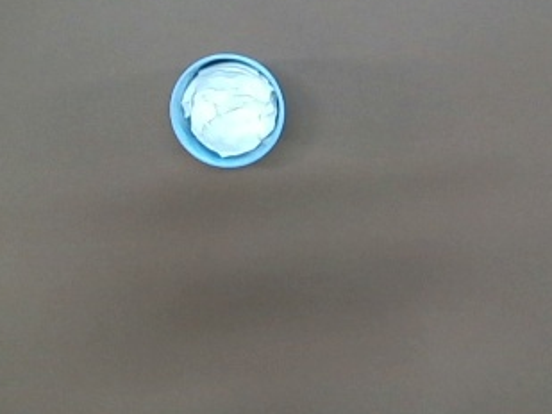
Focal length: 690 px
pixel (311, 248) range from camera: 61.2cm
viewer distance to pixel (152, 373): 64.8cm
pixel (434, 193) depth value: 59.5cm
